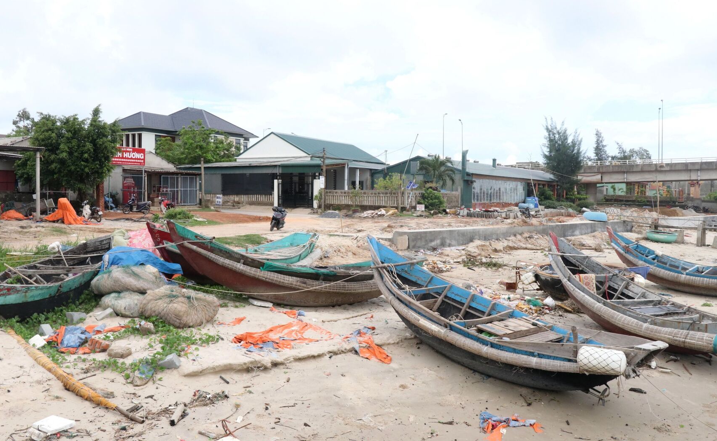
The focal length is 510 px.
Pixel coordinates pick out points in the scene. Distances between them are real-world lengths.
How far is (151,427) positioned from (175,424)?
219 millimetres

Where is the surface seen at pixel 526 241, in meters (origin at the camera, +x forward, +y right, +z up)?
(20.57, 6.79, -0.86)

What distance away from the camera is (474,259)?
15.9 m

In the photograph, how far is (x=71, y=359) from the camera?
250 inches

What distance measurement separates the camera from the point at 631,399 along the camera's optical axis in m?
6.43

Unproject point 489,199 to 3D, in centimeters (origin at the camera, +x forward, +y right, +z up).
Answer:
(3583, 921, 147)

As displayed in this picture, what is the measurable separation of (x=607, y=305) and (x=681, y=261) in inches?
247

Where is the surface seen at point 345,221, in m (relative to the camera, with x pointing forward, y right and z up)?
(22.62, -0.58, -0.05)

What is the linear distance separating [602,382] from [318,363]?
11.5 feet

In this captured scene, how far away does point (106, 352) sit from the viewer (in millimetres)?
6571

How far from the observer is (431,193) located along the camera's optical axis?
27.3 m

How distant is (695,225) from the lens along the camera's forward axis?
30825mm

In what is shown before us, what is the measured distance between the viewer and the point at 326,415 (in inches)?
222

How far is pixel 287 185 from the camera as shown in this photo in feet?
106

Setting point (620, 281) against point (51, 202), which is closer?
point (620, 281)

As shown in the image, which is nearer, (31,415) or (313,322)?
(31,415)

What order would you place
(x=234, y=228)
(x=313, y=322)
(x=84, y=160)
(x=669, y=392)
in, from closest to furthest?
(x=669, y=392) → (x=313, y=322) → (x=234, y=228) → (x=84, y=160)

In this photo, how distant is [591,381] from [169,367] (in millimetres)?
4873

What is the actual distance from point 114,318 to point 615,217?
94.9 ft

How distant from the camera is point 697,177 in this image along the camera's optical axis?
1639 inches

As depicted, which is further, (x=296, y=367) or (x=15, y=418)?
(x=296, y=367)

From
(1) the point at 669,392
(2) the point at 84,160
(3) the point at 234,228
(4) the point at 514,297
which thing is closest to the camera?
(1) the point at 669,392

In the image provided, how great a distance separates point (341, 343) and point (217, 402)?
96.6 inches
